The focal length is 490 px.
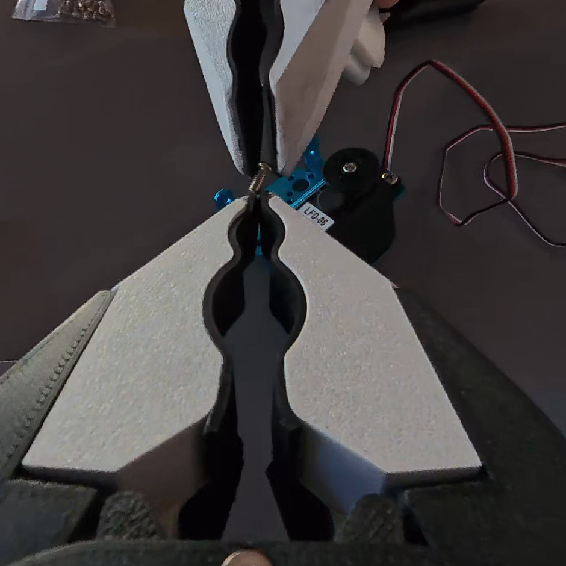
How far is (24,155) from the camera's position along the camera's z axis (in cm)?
23.3

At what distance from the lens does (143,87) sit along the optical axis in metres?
0.25

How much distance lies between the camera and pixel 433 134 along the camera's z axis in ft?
0.83

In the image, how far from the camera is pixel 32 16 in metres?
0.26

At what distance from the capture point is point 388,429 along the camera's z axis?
72 mm

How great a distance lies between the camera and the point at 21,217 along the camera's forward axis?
0.22 meters
